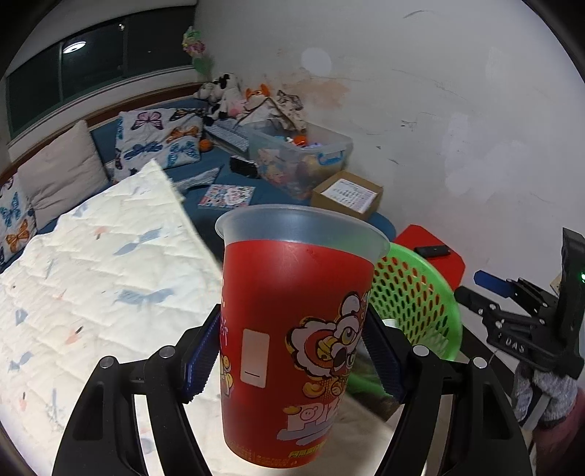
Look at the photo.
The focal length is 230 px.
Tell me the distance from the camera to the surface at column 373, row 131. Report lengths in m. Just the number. 0.782
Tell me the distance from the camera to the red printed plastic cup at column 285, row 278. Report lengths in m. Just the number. 0.079
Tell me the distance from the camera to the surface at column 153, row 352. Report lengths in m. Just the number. 0.186
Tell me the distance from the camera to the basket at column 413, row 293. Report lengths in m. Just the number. 0.388
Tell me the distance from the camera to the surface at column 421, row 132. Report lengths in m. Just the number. 0.638
